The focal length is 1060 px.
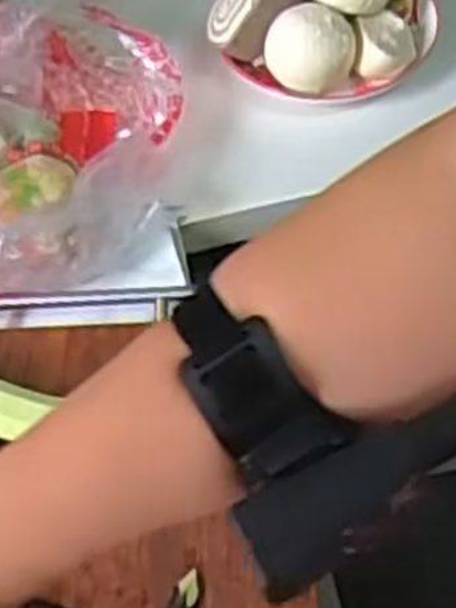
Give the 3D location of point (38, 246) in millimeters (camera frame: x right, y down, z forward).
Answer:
(-139, -44, 797)

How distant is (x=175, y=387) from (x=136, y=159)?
50.0cm

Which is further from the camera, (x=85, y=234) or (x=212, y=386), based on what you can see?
(x=85, y=234)

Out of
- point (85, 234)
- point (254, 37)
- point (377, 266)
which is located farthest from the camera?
point (254, 37)

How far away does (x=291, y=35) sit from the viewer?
2.928ft

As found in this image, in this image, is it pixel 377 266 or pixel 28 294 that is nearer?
pixel 377 266

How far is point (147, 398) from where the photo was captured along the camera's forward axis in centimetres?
38.2

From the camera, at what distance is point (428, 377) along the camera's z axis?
0.382 m

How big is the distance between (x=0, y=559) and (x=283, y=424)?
107 mm

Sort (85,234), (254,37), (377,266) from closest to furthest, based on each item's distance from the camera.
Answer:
(377,266) → (85,234) → (254,37)

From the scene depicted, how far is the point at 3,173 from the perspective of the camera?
0.826 meters

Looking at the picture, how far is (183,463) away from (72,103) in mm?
634

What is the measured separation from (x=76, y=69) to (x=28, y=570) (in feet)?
2.114

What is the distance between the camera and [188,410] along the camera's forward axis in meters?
0.378

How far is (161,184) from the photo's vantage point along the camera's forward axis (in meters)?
0.869

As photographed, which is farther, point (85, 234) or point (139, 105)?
point (139, 105)

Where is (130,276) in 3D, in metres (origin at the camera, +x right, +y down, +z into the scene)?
(-0.077, -0.022, 0.848)

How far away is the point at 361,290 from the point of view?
0.374 metres

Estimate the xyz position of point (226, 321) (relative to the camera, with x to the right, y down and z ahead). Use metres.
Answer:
(0.000, 0.006, 0.388)

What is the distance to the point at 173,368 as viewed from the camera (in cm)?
38.5

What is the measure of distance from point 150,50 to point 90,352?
0.295m

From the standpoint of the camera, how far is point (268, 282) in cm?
38.0

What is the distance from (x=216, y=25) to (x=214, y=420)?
2.025 ft
